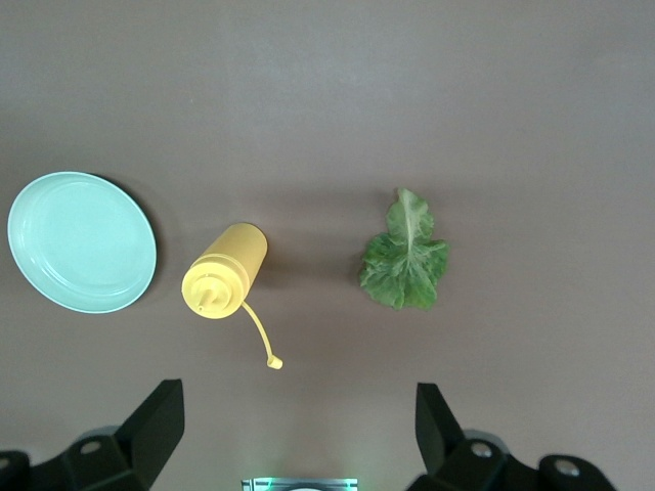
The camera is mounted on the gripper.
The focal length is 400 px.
What is the position of the green lettuce leaf in centimetres, measured from the camera along the axes x right, y up, z backward? (10.1, -1.9, -53.0)
Camera-frame coordinates of the yellow squeeze bottle (x right, y up, z backward), in centimetres? (-10.9, -3.5, -38.2)
